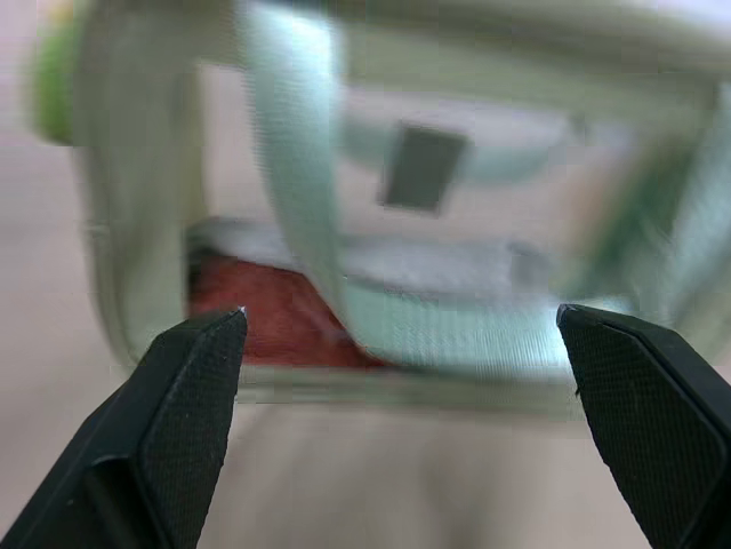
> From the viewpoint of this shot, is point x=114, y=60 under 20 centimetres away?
Yes.
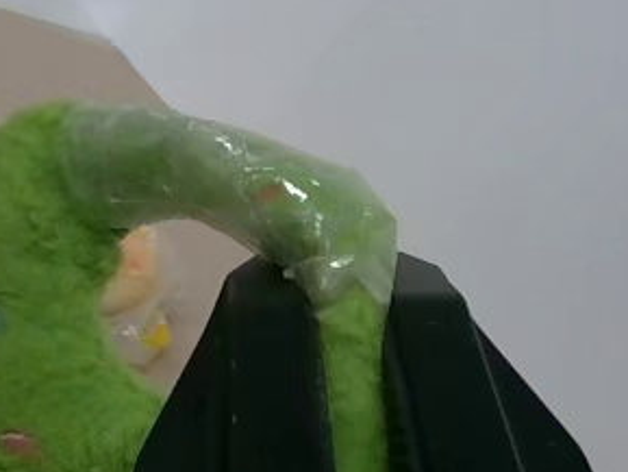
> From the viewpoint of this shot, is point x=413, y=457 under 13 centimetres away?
Yes.
